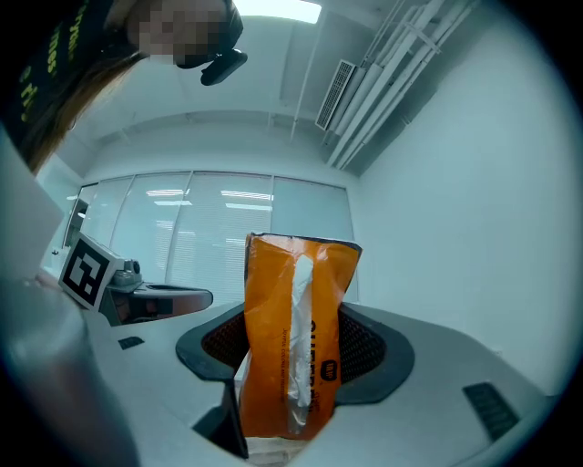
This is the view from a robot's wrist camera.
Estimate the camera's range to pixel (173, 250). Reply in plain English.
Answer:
The camera is separated from pixel (173, 250) by 117 cm.
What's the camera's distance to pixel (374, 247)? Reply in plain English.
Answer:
In this image, the depth of pixel (374, 247) is roughly 160 cm.
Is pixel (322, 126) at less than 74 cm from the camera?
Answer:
no
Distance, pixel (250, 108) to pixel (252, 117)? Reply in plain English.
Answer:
The estimated distance from pixel (252, 117) to pixel (250, 108) is 30 cm.
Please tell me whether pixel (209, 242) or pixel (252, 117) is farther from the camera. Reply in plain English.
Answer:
Measured from the camera, the farther of pixel (209, 242) and pixel (252, 117) is pixel (252, 117).
